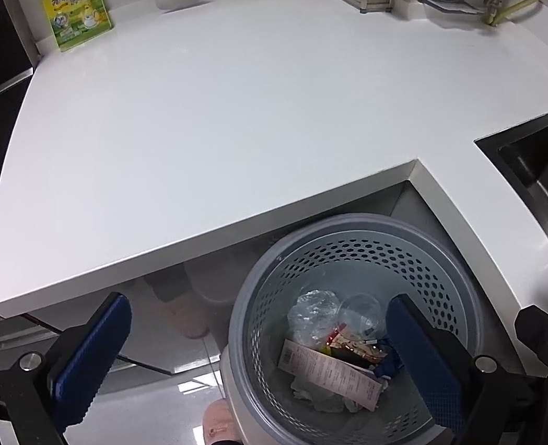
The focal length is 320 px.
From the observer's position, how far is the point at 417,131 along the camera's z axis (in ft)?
1.093

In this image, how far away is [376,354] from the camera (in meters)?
0.442

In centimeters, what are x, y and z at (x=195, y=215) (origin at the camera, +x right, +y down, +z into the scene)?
(-6.9, -0.6, 27.7)

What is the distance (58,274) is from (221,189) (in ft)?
0.577

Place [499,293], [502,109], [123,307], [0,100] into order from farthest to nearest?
[0,100] > [502,109] > [499,293] > [123,307]

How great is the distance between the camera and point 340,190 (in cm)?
30.2

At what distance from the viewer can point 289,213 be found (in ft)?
0.976

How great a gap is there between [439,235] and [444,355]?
313 millimetres

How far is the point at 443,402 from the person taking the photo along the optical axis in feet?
0.227

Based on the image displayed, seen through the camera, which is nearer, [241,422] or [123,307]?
[123,307]

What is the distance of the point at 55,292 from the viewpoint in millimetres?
250

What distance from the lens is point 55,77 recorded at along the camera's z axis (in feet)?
1.439

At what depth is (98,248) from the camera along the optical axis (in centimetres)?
26.0

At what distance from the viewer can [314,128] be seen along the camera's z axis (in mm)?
334

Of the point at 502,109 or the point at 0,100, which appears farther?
the point at 0,100

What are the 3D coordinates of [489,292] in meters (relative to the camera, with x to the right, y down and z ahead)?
(0.214, 0.072, 0.259)

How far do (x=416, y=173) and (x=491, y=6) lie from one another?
2.043ft

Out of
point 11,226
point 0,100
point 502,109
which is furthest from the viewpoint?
point 0,100

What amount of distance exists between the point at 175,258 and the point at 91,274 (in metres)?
0.081

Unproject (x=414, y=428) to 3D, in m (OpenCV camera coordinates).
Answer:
(0.144, 0.211, 0.255)

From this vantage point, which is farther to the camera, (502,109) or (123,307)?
(502,109)

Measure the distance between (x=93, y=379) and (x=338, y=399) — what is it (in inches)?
18.52

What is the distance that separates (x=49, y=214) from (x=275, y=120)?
10.59 inches
